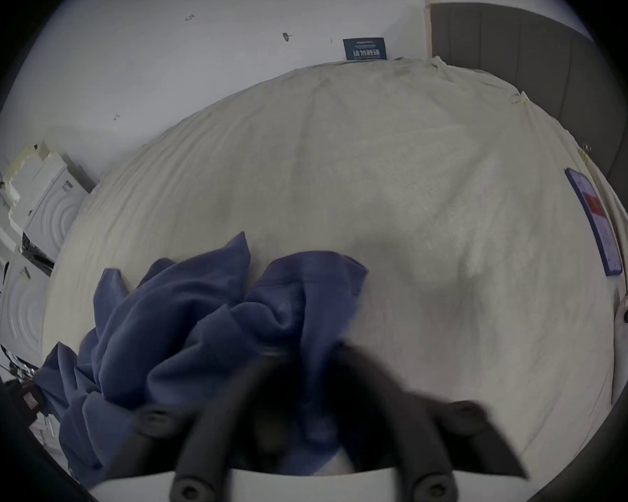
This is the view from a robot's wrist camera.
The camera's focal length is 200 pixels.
What distance separates the point at <348, 96> from the camera?
1: 150 millimeters 2: 79 millimeters 3: 287 millimeters 4: 41 millimeters
3
Pick the nearer of the point at <229, 295> and the point at <431, 174>.
1: the point at <229, 295> 2: the point at <431, 174>
1
What is the distance between the camera and the point at <336, 102>?
1: 280 millimeters 2: 1326 millimeters 3: 610 millimeters 4: 129 millimeters
1
